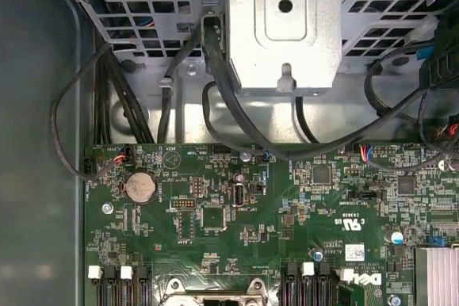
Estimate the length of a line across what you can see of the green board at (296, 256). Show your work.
Actual size ≈ 22.5 cm
Edge pixels: (84, 249), (413, 260)
Apparent size = √((413 − 84)² + (260 − 249)²) = 329 px
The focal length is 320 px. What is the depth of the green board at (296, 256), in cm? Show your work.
Distance = focal length × actual size ÷ apparent size = 320 × 22.5 ÷ 329 = 21.9 cm
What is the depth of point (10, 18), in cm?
13.8
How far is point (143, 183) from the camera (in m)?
0.209
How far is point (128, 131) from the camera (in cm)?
23.1
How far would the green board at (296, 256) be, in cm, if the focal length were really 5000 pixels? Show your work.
Distance = focal length × actual size ÷ apparent size = 5000 × 22.5 ÷ 329 = 341.9 cm
